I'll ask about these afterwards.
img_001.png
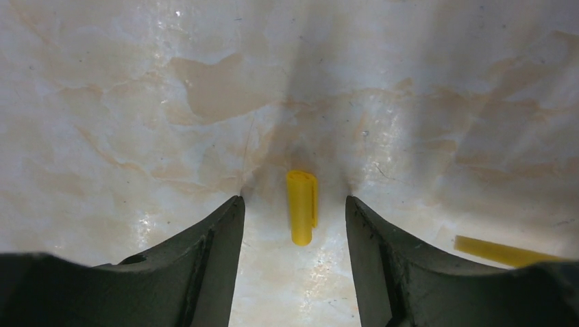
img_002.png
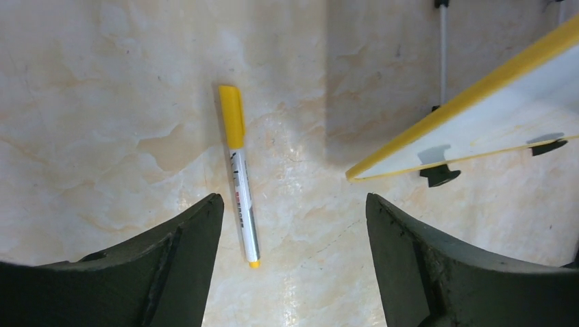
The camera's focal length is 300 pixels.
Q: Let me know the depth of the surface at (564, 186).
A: 400 mm.
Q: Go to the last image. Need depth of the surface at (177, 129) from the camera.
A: Its depth is about 193 mm.
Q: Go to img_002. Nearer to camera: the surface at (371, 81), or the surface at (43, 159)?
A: I'd say the surface at (43, 159).
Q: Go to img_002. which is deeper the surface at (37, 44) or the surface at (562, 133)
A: The surface at (562, 133), it's more distant.
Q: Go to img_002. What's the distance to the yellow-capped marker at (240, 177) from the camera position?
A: 207 mm or so.
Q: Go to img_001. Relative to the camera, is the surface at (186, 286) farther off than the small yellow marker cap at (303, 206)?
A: no
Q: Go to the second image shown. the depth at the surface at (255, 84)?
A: Approximately 203 mm.
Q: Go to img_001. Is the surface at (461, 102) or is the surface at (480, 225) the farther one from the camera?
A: That's the surface at (480, 225).
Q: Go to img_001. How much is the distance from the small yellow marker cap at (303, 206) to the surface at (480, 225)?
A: Roughly 97 mm in a straight line.
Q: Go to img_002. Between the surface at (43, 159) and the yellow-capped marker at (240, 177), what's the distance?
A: Roughly 114 mm.
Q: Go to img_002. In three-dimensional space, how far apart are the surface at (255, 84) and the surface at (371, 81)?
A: 96 mm
